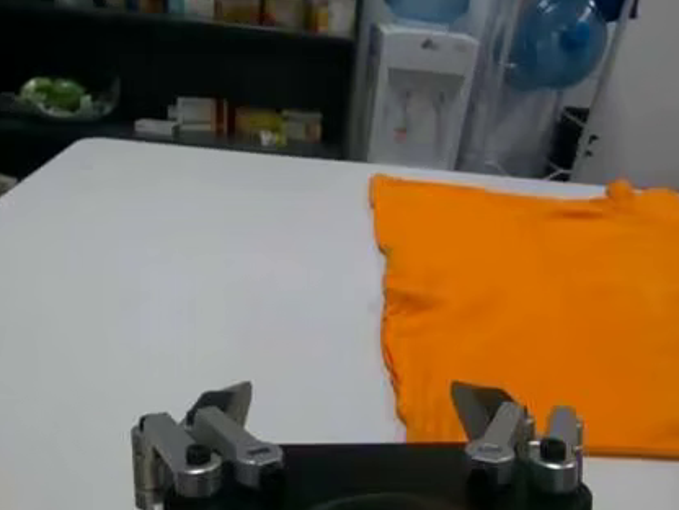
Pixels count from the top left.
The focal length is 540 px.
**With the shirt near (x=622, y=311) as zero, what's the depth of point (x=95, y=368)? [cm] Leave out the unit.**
-12.7

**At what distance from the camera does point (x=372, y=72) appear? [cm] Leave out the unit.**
170.8

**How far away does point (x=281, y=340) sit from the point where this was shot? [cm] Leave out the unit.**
39.3

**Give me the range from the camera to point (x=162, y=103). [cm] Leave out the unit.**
200.8

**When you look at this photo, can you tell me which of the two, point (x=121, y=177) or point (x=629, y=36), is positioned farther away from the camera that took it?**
point (x=629, y=36)

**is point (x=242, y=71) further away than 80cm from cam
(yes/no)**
Yes.

